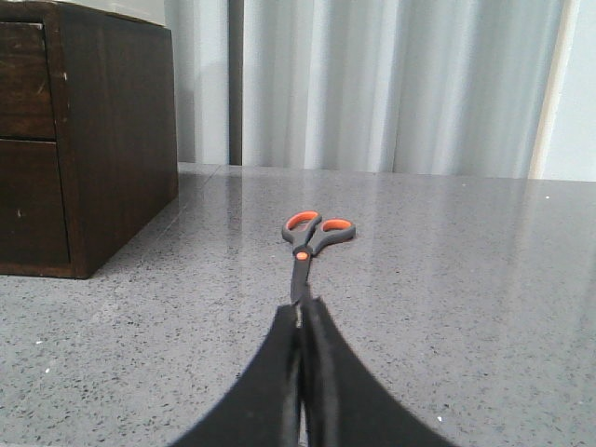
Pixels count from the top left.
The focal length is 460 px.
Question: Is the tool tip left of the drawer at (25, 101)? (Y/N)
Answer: N

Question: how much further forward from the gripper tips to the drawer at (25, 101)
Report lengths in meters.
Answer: 0.236 metres

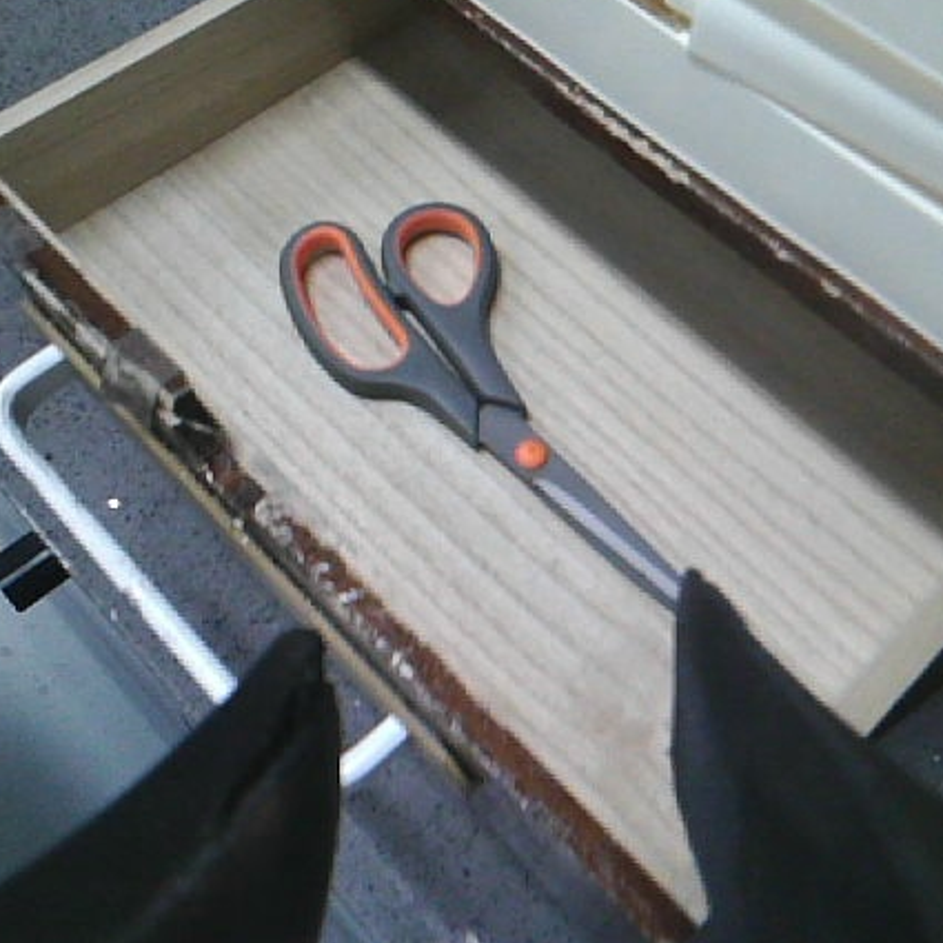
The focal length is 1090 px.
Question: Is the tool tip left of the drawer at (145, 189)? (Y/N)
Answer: N

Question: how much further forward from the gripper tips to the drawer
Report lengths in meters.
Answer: 0.310 metres

